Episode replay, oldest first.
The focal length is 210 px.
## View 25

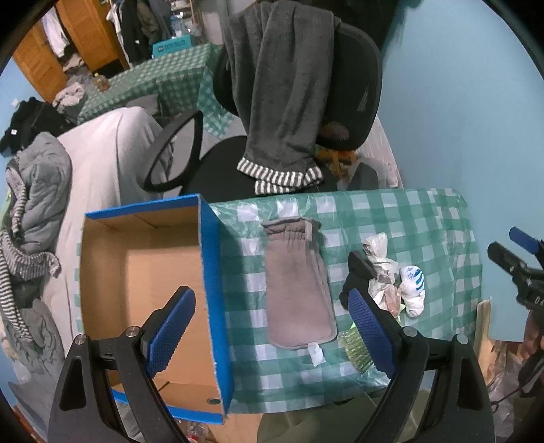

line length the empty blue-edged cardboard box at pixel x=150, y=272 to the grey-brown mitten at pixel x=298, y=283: 10.2 inches
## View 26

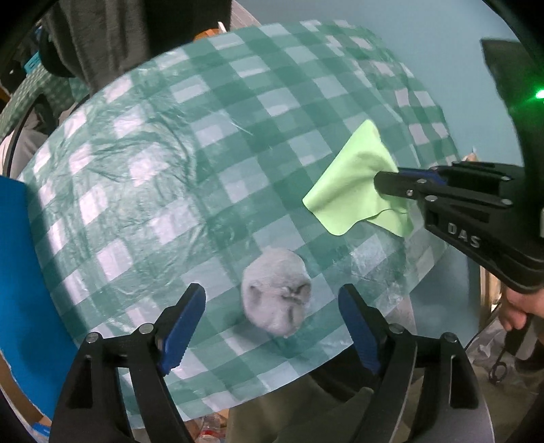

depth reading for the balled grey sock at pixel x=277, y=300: 5.0 inches
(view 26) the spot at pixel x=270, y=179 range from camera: 6.8 inches
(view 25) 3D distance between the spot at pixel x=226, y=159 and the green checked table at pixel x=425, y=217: 23.0 inches
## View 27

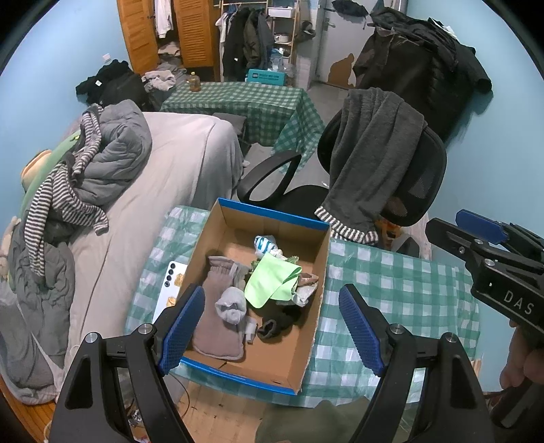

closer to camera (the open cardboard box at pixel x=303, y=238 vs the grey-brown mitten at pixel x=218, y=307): the grey-brown mitten
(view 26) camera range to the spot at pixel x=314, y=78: 7.2 inches
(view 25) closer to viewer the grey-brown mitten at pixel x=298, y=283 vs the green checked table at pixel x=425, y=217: the grey-brown mitten
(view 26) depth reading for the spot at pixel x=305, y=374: 6.7 inches
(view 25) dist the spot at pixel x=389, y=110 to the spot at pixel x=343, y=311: 31.8 inches
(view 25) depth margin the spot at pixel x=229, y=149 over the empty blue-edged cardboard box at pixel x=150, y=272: 12.6 inches
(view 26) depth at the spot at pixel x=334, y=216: 6.8 inches
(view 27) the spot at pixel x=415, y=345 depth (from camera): 2.5 inches
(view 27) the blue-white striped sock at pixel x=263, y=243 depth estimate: 16.3 inches
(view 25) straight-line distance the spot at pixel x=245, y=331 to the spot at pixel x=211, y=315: 4.4 inches
